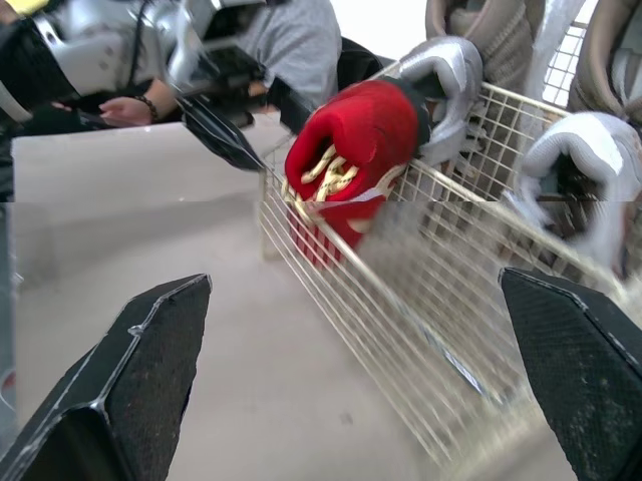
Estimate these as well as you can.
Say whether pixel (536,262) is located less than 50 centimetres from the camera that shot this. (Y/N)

Y

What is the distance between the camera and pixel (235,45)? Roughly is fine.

about 30 centimetres

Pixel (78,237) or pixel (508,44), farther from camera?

pixel (78,237)

